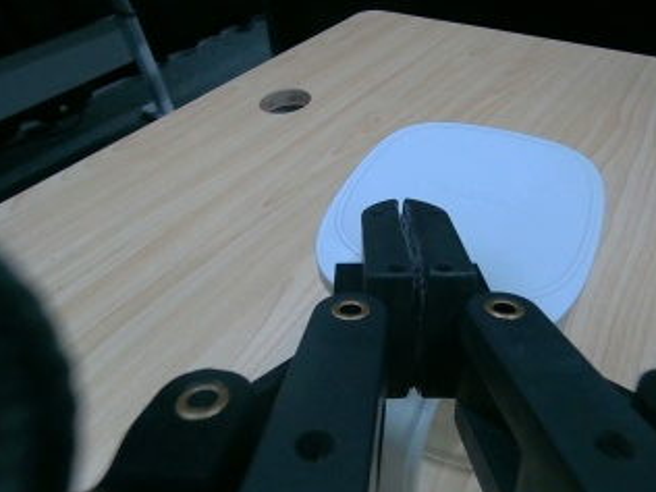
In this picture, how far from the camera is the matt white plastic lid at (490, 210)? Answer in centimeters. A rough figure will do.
12 centimetres.
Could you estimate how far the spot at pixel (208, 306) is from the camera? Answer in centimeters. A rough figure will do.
27 centimetres.
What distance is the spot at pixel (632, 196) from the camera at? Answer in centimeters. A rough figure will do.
28 centimetres.
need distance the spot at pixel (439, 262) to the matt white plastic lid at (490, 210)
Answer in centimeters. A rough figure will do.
4 centimetres.
